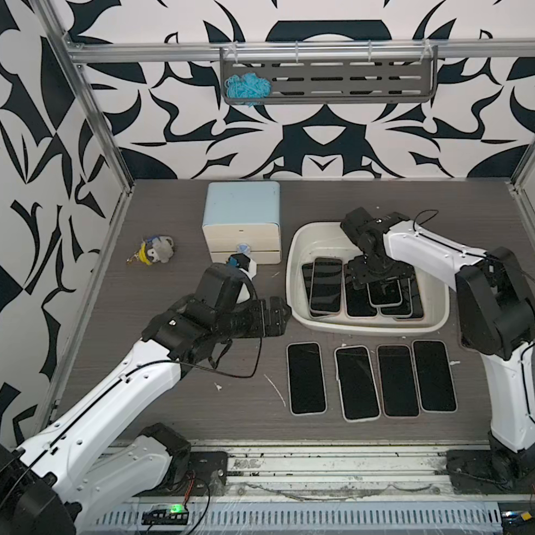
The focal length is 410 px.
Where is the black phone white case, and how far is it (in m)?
(396, 362), 0.882 m
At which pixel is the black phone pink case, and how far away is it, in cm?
(307, 388), 84.9 cm
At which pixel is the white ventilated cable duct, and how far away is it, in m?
(157, 519), 0.739 m
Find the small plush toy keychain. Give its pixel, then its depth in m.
(158, 250), 1.009 m
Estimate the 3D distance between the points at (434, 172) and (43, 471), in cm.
114.2
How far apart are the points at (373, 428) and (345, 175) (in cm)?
70.6
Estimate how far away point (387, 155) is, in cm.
120.7
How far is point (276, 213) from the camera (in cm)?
94.4
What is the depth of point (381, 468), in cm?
76.3
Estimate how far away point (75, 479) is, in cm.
42.5
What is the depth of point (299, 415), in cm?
81.3
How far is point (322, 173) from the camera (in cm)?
124.3
